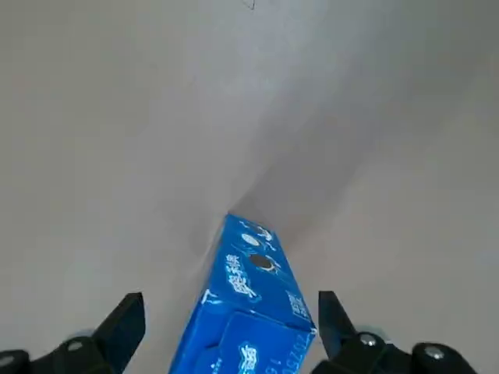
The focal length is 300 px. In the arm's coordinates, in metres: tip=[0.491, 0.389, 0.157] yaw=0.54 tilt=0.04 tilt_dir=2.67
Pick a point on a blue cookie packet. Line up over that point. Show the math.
Blue cookie packet: pixel (253, 284)
Spot straight below the gripper: (234, 294)
Gap right in the image ≈ 0.011 m
Gap up in the image ≈ 0.006 m
Image right, in the arm's axes = (cos(yaw), sin(yaw)) = (cos(0.54), sin(0.54)) = (0.858, 0.514)
Image up, in the arm's axes = (-sin(yaw), cos(yaw)) = (-0.514, 0.858)
Move = gap right * image right + gap up * image up = 0.011 * (0.858, 0.514) + 0.006 * (-0.514, 0.858) = (0.006, 0.011) m
Goal = tip + move = (0.491, 0.389) + (0.006, 0.011) = (0.497, 0.400) m
Length of the move = sqrt(0.006^2 + 0.011^2) = 0.013 m
Lined up before moving (within 0.02 m)? 0.013 < 0.02, so yes
